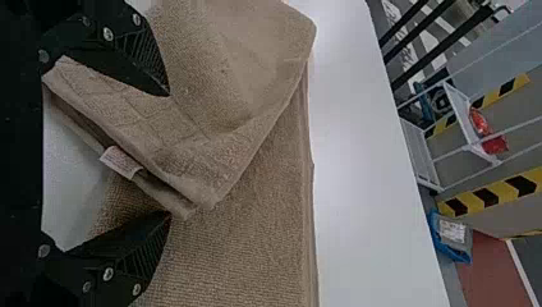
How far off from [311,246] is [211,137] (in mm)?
126

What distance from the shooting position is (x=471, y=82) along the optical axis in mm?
2035

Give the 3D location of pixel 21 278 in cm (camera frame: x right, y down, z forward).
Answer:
(-8.3, 4.1, 9.0)

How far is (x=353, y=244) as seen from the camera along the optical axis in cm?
27.4

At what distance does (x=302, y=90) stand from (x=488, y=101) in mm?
2147

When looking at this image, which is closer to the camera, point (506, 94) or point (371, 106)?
point (371, 106)

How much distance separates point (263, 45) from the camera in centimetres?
33.5

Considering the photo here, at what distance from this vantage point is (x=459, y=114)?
165.0 cm

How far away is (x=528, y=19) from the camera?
181.7 cm

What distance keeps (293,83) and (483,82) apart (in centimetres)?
225.9

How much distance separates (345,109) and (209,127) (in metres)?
0.223

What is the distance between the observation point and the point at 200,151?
201 mm

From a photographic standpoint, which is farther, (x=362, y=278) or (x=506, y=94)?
(x=506, y=94)

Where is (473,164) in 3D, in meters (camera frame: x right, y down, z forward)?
(1.301, 0.079, 1.802)

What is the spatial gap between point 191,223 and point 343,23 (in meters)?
0.497

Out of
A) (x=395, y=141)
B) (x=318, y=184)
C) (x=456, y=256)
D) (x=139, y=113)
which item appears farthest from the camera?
(x=456, y=256)

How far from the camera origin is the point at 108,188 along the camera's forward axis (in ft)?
0.607

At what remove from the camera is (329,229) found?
26.8 cm

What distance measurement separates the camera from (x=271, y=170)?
0.258m

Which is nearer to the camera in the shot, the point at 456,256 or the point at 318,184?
the point at 318,184

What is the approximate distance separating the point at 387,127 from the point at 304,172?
0.216 metres

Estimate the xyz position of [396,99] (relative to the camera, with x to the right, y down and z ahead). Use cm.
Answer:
(106.1, -46.3, 240.9)

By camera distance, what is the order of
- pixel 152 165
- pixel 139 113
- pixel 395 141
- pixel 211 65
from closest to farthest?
1. pixel 152 165
2. pixel 139 113
3. pixel 211 65
4. pixel 395 141
